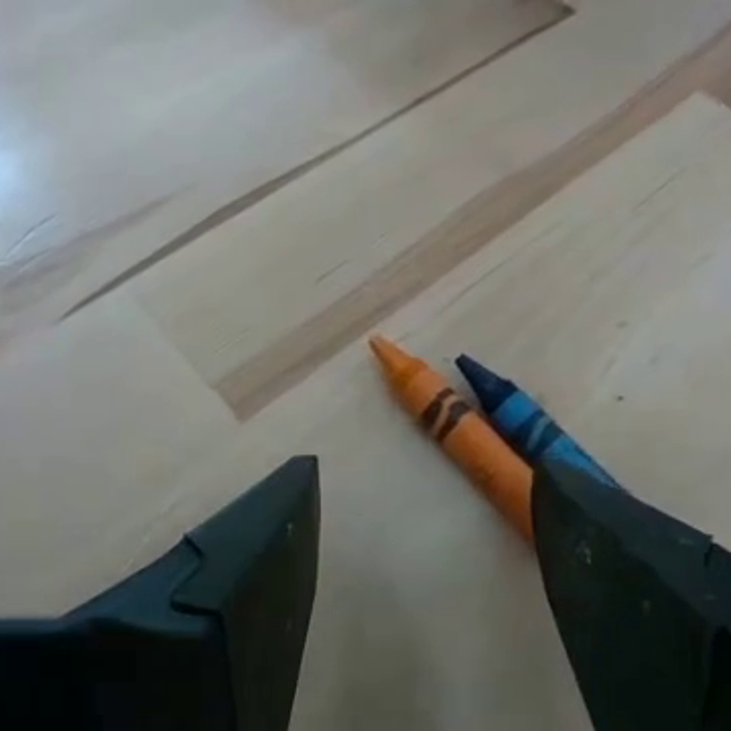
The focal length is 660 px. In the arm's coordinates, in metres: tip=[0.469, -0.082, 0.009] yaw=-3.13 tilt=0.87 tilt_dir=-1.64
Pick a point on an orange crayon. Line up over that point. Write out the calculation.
Orange crayon: at (470, 439)
Spot straight below the gripper: (417, 510)
Error right in the picture ≈ 0.009 m
Error up in the picture ≈ 0.011 m
Picture right, in the arm's axes = (cos(yaw), sin(yaw)) = (cos(-3.13), sin(-3.13)) = (-1.000, -0.012)
Picture up, in the arm's axes = (-sin(yaw), cos(yaw)) = (0.012, -1.000)
Move = error right × picture right + error up × picture up = 0.009 × (-1.000, -0.012) + 0.011 × (0.012, -1.000) = (-0.009, -0.011) m
Goal = tip + move = (0.469, -0.082) + (-0.009, -0.011) = (0.460, -0.093) m
Length of the move = √((-0.009)² + (-0.011)²) = 0.014 m
Lined up already (within 0.02 m)? 0.014 < 0.02, so yes
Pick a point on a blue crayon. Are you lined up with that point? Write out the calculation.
Blue crayon: at (522, 423)
Spot straight below the gripper: (417, 510)
Error right in the picture ≈ 0.020 m
Error up in the picture ≈ 0.015 m
Picture right, in the arm's axes = (cos(yaw), sin(yaw)) = (cos(-3.13), sin(-3.13)) = (-1.000, -0.012)
Picture up, in the arm's axes = (-sin(yaw), cos(yaw)) = (0.012, -1.000)
Move = error right × picture right + error up × picture up = 0.020 × (-1.000, -0.012) + 0.015 × (0.012, -1.000) = (-0.020, -0.015) m
Goal = tip + move = (0.469, -0.082) + (-0.020, -0.015) = (0.449, -0.097) m
Length of the move = √((-0.020)² + (-0.015)²) = 0.025 m
Lined up (within 0.02 m)? 0.025 ≥ 0.02, so no
